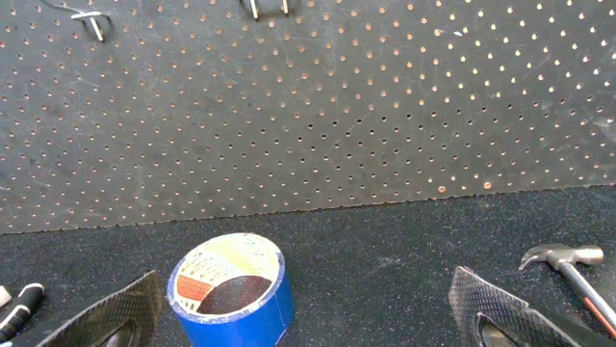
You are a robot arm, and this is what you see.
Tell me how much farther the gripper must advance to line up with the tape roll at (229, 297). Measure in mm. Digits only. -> 123
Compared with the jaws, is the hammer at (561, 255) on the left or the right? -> right
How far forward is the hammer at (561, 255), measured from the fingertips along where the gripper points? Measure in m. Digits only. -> 0.13
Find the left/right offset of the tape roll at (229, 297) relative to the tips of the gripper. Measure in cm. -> left by 7
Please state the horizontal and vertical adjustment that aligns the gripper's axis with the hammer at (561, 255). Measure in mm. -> right by 210, down by 108
